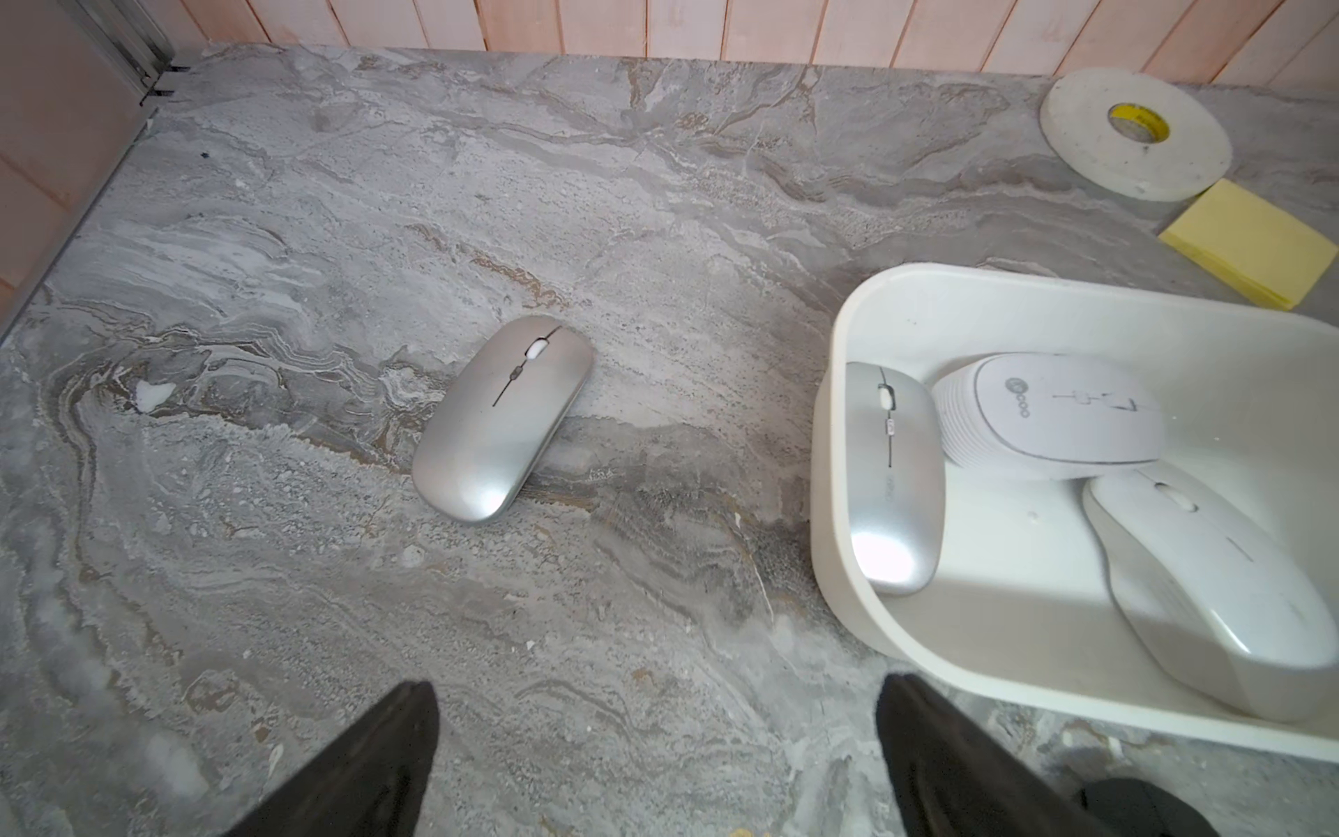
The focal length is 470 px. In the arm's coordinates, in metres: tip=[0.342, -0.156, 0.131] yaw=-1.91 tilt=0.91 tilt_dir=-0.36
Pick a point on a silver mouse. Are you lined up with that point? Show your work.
Silver mouse: at (503, 416)
Spot straight below the gripper: (652, 677)
Gap right in the picture ≈ -0.071 m
Gap up in the picture ≈ 0.105 m
Picture right, in the arm's axes = (cos(yaw), sin(yaw)) = (cos(-1.91), sin(-1.91)) = (-0.333, -0.943)
Picture up, in the arm's axes = (-sin(yaw), cos(yaw)) = (0.943, -0.333)
Move = gap right × picture right + gap up × picture up = -0.071 × (-0.333, -0.943) + 0.105 × (0.943, -0.333) = (0.123, 0.032) m
Target = tip + move = (0.342, -0.156) + (0.123, 0.032) = (0.465, -0.124) m
Distance to move = √(0.123² + 0.032²) = 0.127 m
Lined up (within 0.02 m)? 0.127 ≥ 0.02, so no
